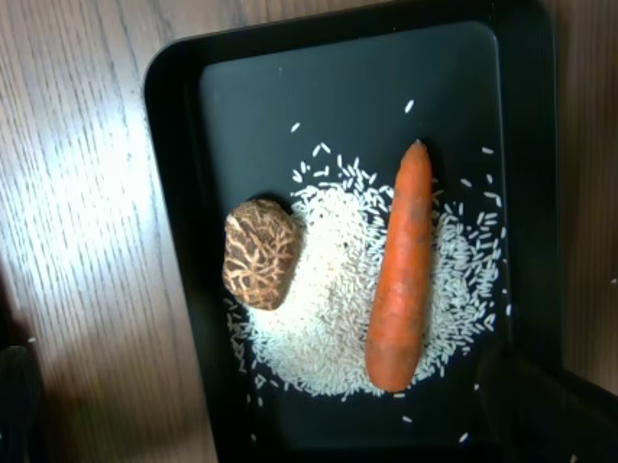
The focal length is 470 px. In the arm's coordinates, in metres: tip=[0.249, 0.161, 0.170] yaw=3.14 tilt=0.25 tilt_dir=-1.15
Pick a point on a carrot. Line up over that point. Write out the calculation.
Carrot: pixel (398, 308)
Going straight down, the gripper lands at: (291, 195)
Offset right in the image: about 0.059 m
Offset up in the image: about -0.054 m
Image right, in the arm's axes = (cos(yaw), sin(yaw)) = (cos(3.14), sin(3.14)) = (-1.000, 0.002)
Image up, in the arm's axes = (-sin(yaw), cos(yaw)) = (-0.002, -1.000)
Move = offset right * image right + offset up * image up = 0.059 * (-1.000, 0.002) + (-0.054) * (-0.002, -1.000) = (-0.059, 0.054) m
New position = tip + move = (0.249, 0.161) + (-0.059, 0.054) = (0.190, 0.215) m
Length of the move = sqrt((-0.059)^2 + 0.054^2) = 0.080 m
Lined up before the move (within 0.02 m)? 0.080 >= 0.02, so no
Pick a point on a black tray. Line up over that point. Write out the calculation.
Black tray: pixel (450, 51)
Going straight down, the gripper lands at: (291, 195)
Offset right in the image: about 0.080 m
Offset up in the image: about 0.078 m
Image right, in the arm's axes = (cos(yaw), sin(yaw)) = (cos(3.14), sin(3.14)) = (-1.000, 0.002)
Image up, in the arm's axes = (-sin(yaw), cos(yaw)) = (-0.002, -1.000)
Move = offset right * image right + offset up * image up = 0.080 * (-1.000, 0.002) + 0.078 * (-0.002, -1.000) = (-0.080, -0.078) m
New position = tip + move = (0.249, 0.161) + (-0.080, -0.078) = (0.169, 0.083) m
Length of the move = sqrt((-0.080)^2 + (-0.078)^2) = 0.112 m
Lined up before the move (within 0.02 m)? 0.112 >= 0.02, so no
